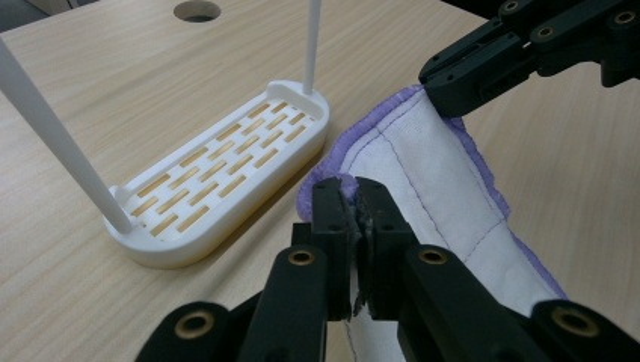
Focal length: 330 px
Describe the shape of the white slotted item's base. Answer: It is a long oval with rounded ends.
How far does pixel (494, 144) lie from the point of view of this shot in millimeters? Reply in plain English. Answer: It's about 279mm away.
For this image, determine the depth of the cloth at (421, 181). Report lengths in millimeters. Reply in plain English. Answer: Its depth is about 139mm.
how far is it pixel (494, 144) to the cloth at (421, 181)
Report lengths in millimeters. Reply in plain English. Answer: 179mm
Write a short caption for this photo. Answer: Robot grippers holding a cloth at a table
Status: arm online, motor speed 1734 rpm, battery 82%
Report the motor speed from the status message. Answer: 1734 rpm
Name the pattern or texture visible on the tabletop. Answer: Light wood grain
